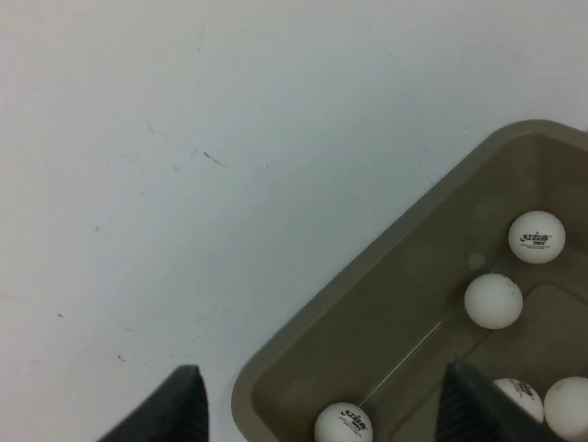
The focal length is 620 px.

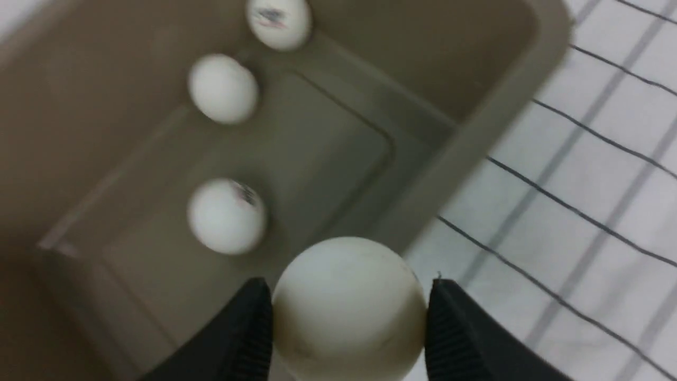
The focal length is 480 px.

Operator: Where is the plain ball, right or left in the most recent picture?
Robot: Left.
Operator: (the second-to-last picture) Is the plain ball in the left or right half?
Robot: Right.
